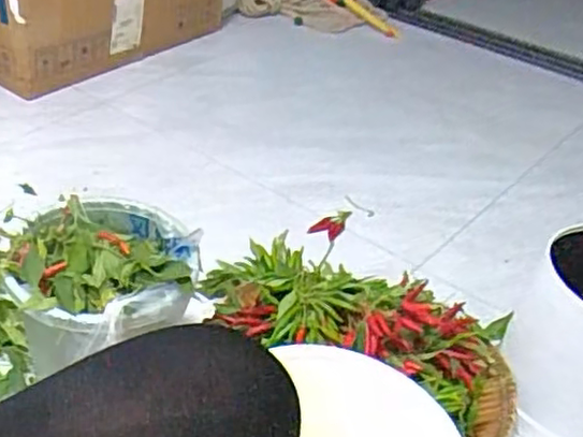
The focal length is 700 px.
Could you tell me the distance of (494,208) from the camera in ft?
5.07

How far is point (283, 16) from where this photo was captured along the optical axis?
234.9 centimetres

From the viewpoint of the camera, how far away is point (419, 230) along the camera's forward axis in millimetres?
1409

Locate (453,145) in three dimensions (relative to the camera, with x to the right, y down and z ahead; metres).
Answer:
(0.376, -0.168, 1.807)

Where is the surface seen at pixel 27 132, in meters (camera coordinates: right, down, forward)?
(-0.568, -0.187, 1.462)

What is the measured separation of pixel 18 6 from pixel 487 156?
1.12 metres

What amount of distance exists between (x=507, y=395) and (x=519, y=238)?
22.26 inches

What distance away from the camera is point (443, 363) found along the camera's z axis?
879mm

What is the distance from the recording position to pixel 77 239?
792mm

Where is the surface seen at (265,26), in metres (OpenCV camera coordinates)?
(-0.092, -0.594, 2.282)

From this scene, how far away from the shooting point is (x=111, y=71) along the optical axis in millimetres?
1770

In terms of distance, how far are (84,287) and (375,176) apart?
2.983 feet

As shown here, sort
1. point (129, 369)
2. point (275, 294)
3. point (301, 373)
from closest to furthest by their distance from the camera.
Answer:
1. point (129, 369)
2. point (301, 373)
3. point (275, 294)

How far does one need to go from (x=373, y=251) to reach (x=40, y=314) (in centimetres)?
76.8

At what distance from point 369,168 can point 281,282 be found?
0.67m

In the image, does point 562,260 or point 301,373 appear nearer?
point 301,373

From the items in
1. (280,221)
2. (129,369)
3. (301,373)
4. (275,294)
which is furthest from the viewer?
(280,221)

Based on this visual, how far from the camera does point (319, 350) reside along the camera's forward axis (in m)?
0.73

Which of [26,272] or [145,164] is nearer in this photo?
[26,272]

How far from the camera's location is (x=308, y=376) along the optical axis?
73.9 cm

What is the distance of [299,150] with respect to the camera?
1576mm

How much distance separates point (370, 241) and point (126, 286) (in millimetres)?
689

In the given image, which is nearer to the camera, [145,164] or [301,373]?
[301,373]
